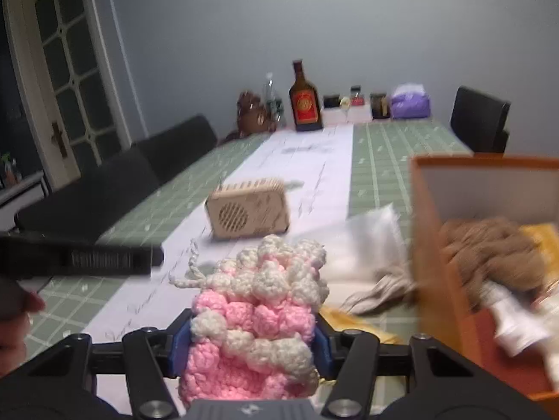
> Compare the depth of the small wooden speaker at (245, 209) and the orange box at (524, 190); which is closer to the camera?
Should be the orange box.
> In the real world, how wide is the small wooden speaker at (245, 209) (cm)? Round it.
Around 8 centimetres, I'd say.
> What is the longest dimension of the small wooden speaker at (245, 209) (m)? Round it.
I'd put the small wooden speaker at (245, 209) at 0.12 metres.
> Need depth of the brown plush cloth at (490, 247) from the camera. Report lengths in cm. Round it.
24 centimetres or so.
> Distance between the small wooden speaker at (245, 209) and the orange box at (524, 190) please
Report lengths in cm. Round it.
~38 centimetres
